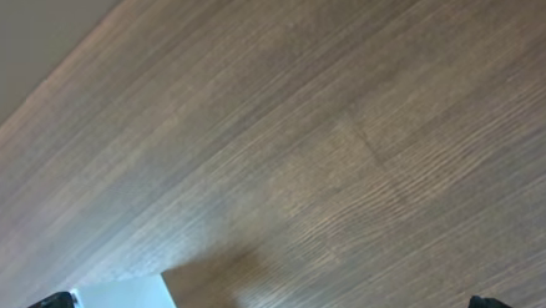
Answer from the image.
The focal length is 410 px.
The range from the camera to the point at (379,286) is 32.3 centimeters.
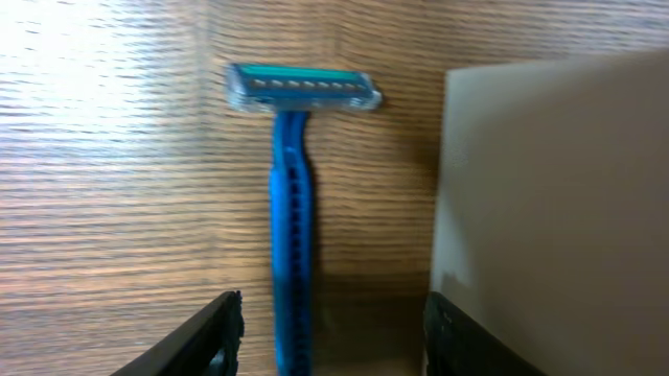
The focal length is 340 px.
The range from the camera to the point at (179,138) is 10.3 centimeters.
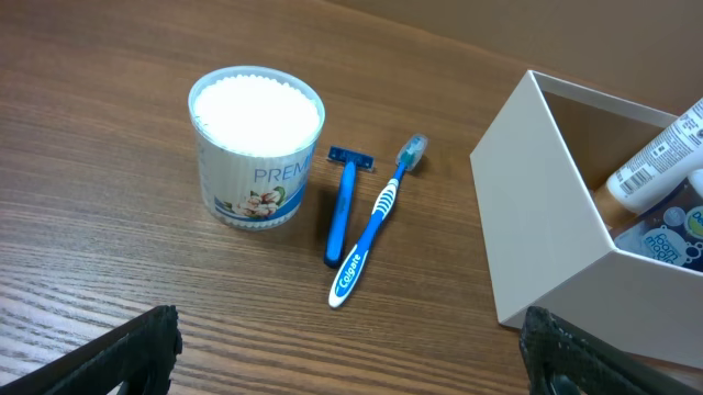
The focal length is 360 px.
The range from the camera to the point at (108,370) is 6.9 centimeters.
